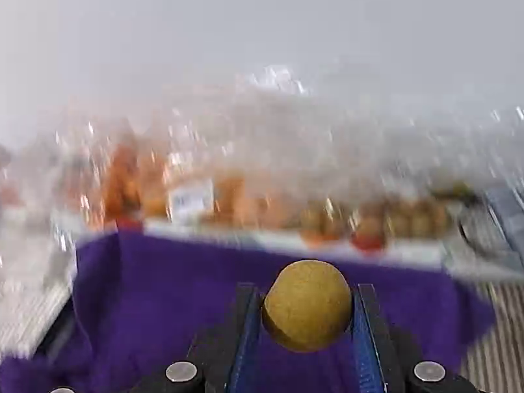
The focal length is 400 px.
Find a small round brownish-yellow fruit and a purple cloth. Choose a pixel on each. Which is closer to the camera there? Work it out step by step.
Small round brownish-yellow fruit: at (307, 313), depth ≈ 10.6 cm
Purple cloth: at (167, 310), depth ≈ 33.0 cm
Comparison: 10.6 < 33.0
Closer to the camera: small round brownish-yellow fruit
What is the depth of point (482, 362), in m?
0.277
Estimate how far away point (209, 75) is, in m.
0.437
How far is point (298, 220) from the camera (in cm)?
39.4
